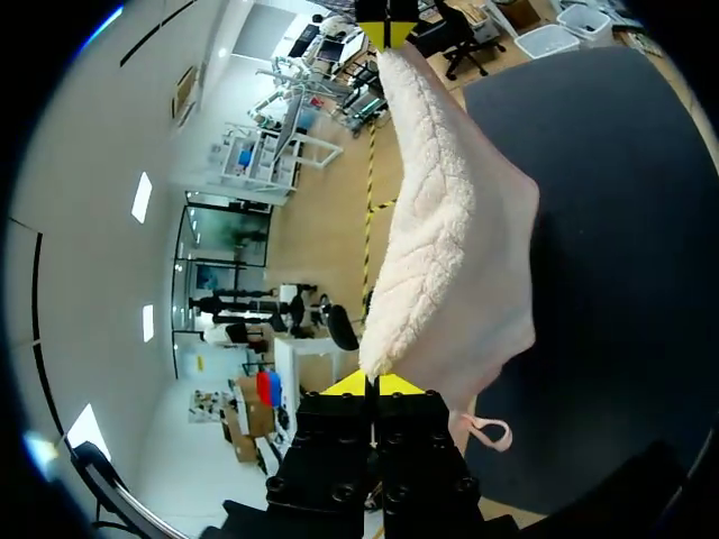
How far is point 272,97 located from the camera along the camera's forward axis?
160.9 centimetres

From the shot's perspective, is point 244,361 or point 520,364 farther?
point 244,361

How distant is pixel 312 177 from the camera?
119.15 inches

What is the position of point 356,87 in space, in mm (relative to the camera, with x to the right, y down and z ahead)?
(-122, -1885, 1786)

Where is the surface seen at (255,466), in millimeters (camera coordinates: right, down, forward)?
(-1143, 1899, 1628)

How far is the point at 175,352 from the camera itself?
3.046 metres

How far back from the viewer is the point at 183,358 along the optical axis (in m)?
3.125

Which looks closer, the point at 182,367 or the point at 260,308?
the point at 260,308

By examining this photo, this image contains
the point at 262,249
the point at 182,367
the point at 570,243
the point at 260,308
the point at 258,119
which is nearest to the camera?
the point at 570,243

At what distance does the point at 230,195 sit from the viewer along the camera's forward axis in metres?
3.229

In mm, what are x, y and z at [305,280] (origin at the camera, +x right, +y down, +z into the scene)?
(-791, 24, 2876)

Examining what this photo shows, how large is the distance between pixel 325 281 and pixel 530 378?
225.6cm

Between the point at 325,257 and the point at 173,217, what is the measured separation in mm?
3025

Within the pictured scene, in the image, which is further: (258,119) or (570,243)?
(258,119)

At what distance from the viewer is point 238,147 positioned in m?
2.829

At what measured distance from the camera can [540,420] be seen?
1.046ft

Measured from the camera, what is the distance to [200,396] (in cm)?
266.1

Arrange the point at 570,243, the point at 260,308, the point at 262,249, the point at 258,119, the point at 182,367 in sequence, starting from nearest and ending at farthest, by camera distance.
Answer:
the point at 570,243 < the point at 258,119 < the point at 260,308 < the point at 182,367 < the point at 262,249

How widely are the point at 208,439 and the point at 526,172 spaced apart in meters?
3.343

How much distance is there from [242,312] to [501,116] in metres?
2.670

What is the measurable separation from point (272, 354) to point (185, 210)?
3027 mm

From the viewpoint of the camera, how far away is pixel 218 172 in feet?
8.984

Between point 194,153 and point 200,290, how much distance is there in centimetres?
247.8
